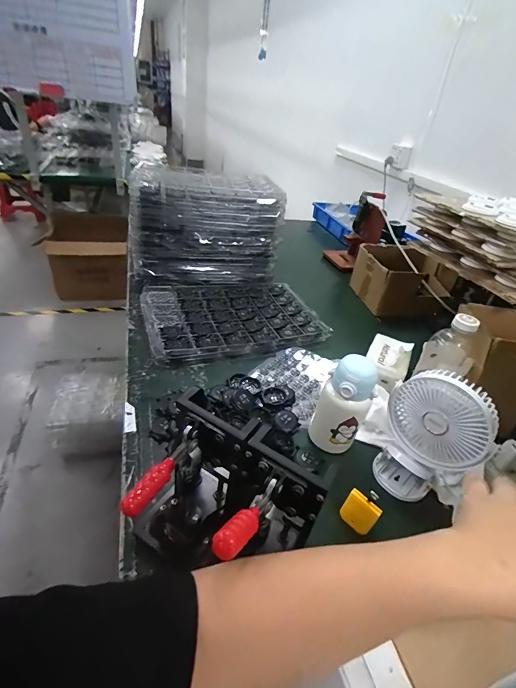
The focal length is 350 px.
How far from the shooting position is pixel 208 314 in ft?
3.07

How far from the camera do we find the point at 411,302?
1.06m

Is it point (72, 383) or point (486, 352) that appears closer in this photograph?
point (486, 352)

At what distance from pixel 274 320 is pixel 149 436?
457mm

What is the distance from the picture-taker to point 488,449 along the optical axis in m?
0.51

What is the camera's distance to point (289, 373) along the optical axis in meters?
0.80

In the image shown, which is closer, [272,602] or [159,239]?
[272,602]

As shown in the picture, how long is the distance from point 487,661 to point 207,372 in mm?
603

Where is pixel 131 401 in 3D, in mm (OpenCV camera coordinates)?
(-246, 113, 688)

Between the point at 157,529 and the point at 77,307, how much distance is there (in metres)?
2.24

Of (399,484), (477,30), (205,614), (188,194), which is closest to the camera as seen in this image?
(205,614)

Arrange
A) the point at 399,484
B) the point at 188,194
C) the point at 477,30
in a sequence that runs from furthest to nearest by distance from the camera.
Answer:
the point at 477,30
the point at 188,194
the point at 399,484

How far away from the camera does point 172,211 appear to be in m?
1.02

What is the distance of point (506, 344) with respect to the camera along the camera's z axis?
1.976 feet

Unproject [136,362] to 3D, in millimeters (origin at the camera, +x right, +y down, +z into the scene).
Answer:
(-268, 40, 777)

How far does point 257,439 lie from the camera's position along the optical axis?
383 millimetres

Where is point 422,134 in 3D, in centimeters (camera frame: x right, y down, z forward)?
(69.6, -88.5, 149.2)

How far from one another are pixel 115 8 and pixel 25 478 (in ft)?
8.06

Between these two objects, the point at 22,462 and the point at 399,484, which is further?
the point at 22,462

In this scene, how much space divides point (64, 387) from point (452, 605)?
153.5 centimetres

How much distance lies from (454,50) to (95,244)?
2.05m

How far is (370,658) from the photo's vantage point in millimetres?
287

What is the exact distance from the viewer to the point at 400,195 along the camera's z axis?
1.62 m
